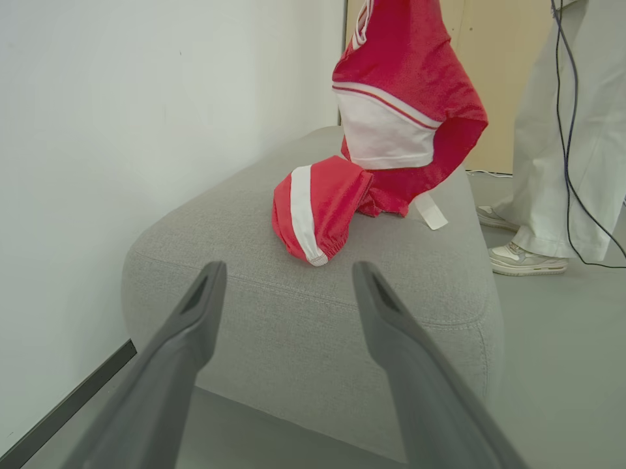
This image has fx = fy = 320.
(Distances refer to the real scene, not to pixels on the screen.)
### Pixel (212, 391) and pixel (14, 127): distance?
My estimate is 0.450m.

### Depth of pixel (3, 34) from the viewer?
0.335m.

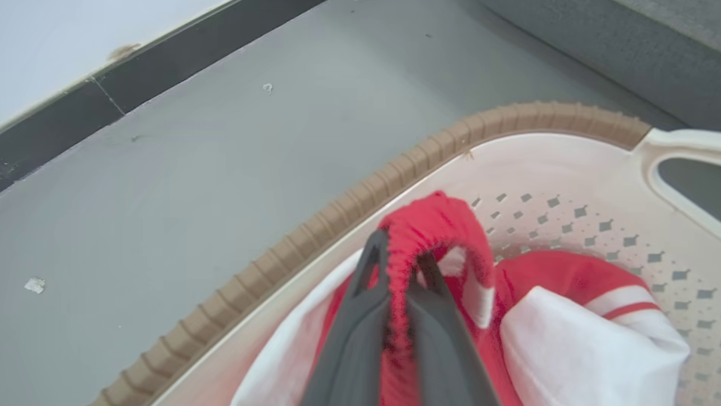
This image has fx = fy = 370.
### Pixel (284, 68) and pixel (380, 204): distance?
My estimate is 0.295m.

### Depth of pixel (59, 147) from the viewer?
0.342m.

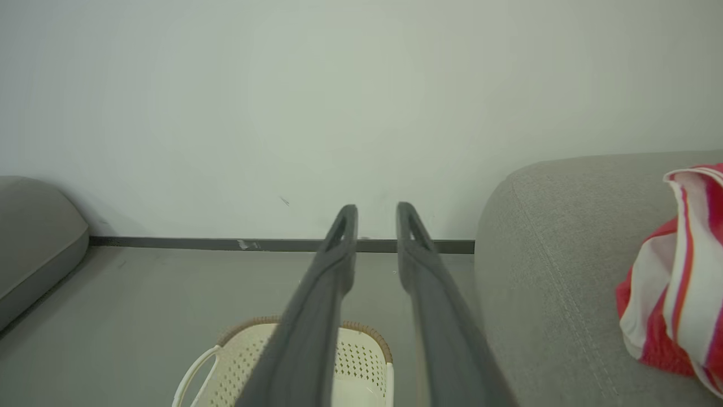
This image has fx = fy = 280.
### Pixel (375, 178) and pixel (626, 60): distance?
My estimate is 0.461m.

### Depth of pixel (538, 86) from the viewer?
0.455m.

